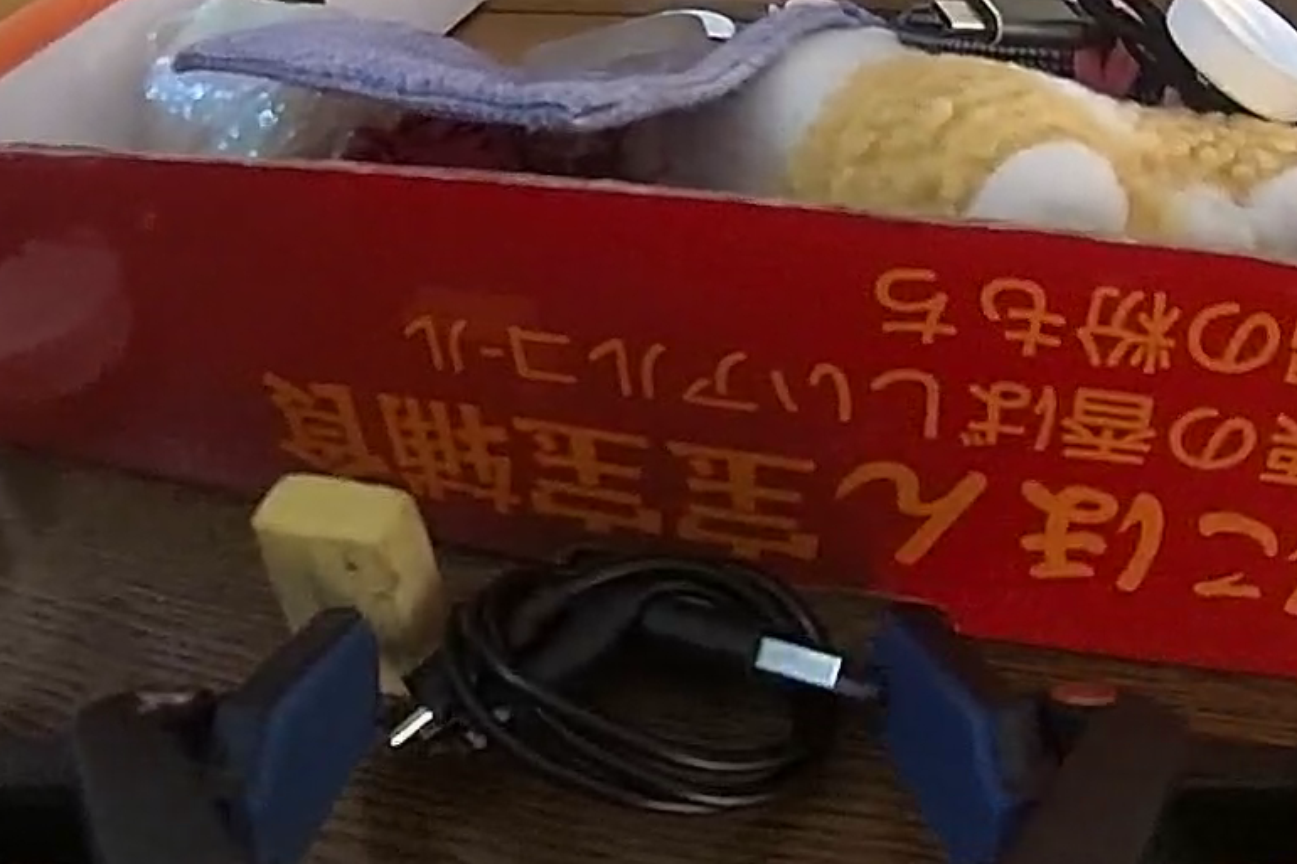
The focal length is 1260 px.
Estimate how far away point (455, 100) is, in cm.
18.6
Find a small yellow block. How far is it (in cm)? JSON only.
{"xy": [346, 543], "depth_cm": 15.8}
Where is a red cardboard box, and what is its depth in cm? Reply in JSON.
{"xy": [1141, 452], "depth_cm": 14.0}
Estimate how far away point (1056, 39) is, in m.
0.200
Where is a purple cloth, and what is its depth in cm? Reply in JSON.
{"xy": [354, 56], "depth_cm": 20.2}
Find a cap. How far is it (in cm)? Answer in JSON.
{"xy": [1254, 56], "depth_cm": 18.1}
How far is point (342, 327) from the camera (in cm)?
17.3
